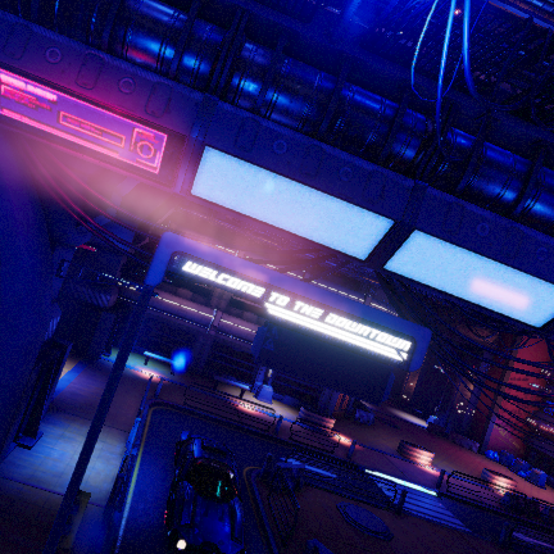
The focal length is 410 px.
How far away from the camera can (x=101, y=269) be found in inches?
926

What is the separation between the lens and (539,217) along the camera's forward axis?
419 inches

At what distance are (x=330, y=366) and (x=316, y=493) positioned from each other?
12.0 metres

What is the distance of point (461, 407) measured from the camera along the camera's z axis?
4391 cm

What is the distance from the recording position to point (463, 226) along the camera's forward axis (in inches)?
385

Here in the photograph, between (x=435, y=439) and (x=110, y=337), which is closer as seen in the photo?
(x=110, y=337)

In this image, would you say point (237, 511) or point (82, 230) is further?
point (82, 230)

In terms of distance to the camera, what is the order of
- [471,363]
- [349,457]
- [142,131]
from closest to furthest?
[142,131]
[349,457]
[471,363]

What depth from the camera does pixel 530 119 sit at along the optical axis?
9.81 m

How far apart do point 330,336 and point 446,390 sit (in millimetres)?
44692

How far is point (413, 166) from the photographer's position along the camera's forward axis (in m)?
9.82

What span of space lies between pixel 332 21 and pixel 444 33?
18408mm

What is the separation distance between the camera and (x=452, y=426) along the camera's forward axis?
44.1 metres

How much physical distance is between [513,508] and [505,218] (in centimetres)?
2341

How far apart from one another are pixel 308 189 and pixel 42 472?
34.6 feet

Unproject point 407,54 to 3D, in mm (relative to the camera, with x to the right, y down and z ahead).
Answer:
(2794, -4892, 9190)

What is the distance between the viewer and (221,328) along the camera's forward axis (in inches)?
1118

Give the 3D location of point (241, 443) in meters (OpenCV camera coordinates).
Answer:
(-1.80, 7.92, 19.92)

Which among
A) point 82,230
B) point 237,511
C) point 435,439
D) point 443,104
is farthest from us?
point 435,439

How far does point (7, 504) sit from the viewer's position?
9.32 meters

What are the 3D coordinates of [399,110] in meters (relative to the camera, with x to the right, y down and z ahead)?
(2.66, -3.70, 9.34)

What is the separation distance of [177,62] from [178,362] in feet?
76.8

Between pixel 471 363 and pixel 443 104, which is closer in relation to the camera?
pixel 443 104
